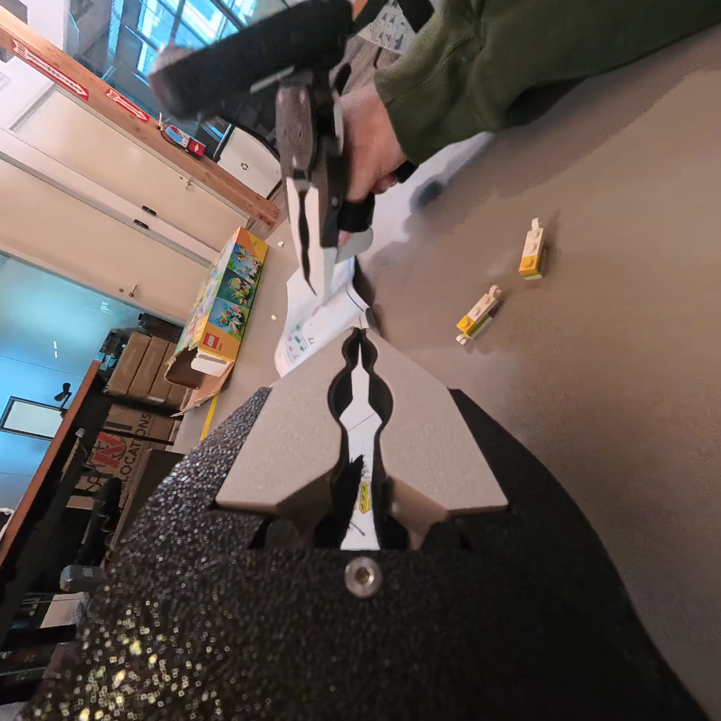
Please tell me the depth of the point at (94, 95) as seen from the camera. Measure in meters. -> 2.526 m
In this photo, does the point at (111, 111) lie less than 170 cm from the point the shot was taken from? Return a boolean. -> False
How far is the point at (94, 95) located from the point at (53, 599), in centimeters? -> 418.2 cm
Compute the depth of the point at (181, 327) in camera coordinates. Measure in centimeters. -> 387.3 cm
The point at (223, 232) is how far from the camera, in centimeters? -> 455.8 cm
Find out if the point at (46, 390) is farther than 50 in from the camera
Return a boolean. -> True
